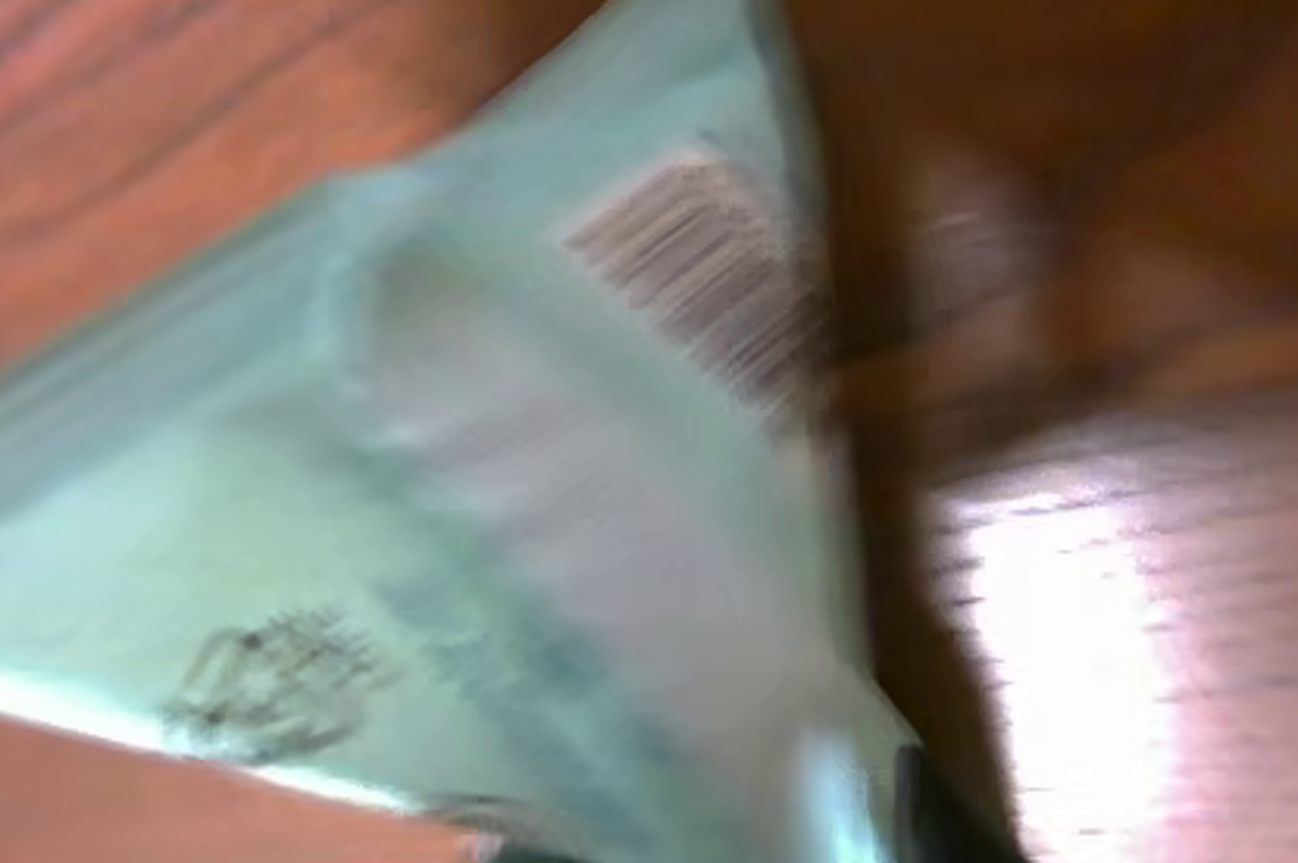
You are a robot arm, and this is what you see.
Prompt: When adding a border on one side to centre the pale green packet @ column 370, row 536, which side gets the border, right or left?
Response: left

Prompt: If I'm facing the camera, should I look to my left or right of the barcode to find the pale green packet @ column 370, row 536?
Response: right

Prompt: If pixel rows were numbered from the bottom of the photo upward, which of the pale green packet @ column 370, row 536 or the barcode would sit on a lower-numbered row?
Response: the pale green packet

